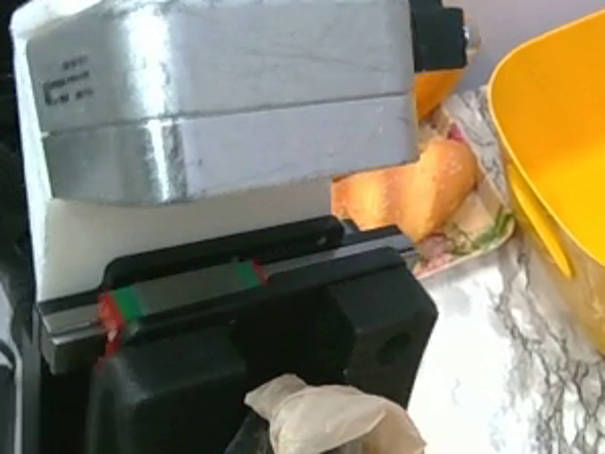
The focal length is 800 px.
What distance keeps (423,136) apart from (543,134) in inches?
4.01

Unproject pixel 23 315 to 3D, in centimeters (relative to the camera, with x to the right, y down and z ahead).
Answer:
(-6.2, 2.0, 17.8)

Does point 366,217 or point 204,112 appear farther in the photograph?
point 366,217

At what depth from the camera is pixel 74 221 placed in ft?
0.433

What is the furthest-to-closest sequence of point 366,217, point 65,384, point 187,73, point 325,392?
point 366,217 > point 65,384 > point 325,392 > point 187,73

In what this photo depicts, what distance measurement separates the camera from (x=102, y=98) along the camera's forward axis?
10.4cm

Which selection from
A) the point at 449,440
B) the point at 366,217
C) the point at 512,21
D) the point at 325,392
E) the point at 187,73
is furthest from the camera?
the point at 512,21

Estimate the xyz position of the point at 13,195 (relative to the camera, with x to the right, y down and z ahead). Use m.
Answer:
(-0.064, -0.007, 0.179)

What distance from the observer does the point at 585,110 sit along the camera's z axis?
0.565m

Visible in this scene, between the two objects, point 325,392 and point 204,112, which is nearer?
point 204,112

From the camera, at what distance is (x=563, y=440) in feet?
1.521

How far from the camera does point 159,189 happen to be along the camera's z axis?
9.7 centimetres

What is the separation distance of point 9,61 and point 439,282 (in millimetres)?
424

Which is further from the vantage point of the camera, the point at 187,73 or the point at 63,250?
the point at 63,250

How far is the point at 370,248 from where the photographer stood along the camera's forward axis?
0.163 m

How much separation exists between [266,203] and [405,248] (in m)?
0.034

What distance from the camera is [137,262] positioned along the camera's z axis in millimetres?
140

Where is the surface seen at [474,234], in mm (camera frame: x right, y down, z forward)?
(122, 6, 567)

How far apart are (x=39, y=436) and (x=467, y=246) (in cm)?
43.6

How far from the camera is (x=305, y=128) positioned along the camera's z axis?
101 mm

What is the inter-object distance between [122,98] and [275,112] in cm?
1.8

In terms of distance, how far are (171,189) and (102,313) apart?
47 millimetres

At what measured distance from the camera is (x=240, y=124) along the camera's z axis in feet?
0.318
